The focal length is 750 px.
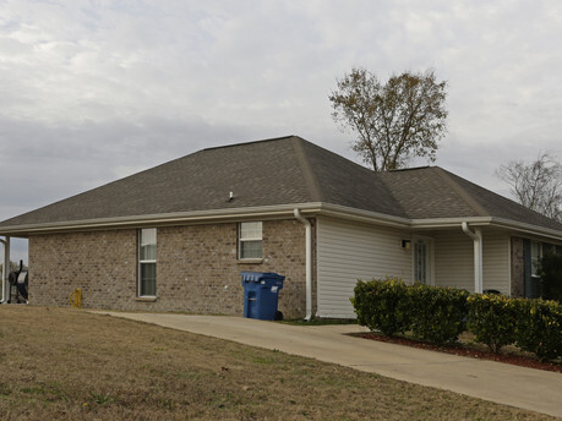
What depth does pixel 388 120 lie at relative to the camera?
42.3 meters

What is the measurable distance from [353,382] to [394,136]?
3320 cm

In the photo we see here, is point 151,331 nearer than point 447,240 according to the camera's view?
Yes

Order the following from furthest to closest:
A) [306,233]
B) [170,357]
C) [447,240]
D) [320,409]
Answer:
[447,240] > [306,233] > [170,357] > [320,409]

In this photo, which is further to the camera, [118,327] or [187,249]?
[187,249]

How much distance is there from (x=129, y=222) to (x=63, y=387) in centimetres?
1343

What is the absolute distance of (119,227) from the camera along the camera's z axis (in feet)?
70.8

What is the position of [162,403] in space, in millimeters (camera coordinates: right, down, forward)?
(-1228, 1996, 7750)

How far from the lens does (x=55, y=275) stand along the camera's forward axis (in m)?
23.4

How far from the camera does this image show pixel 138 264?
69.8 feet

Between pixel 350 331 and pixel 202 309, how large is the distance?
527cm

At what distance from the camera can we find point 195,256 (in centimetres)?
1997

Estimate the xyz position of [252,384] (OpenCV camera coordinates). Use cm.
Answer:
(-34, 211, 903)

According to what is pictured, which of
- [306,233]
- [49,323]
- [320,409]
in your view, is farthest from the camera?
[306,233]

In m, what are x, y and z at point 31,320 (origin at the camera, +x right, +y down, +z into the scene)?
(-4.17, 1.83, 12.55)

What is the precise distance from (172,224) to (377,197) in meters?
5.84

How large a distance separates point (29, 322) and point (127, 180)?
45.2ft

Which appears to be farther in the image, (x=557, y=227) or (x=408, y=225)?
(x=557, y=227)

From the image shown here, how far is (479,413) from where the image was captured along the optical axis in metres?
8.72

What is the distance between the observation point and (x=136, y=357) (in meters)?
9.75

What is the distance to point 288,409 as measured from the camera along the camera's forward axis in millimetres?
8125

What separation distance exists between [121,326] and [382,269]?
888 centimetres

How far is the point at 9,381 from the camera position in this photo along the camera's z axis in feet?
25.4
